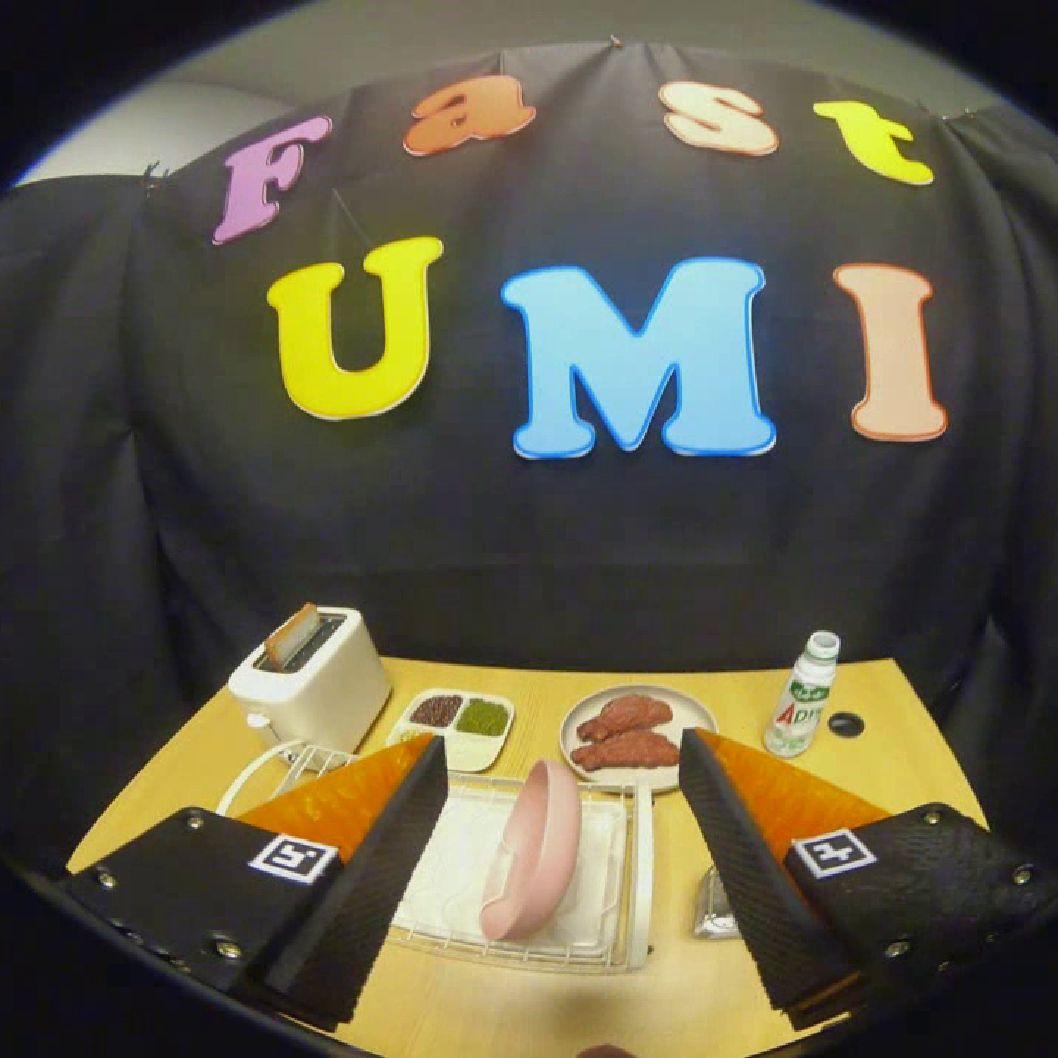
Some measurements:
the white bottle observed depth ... 18 inches
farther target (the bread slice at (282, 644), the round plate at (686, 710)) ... the round plate
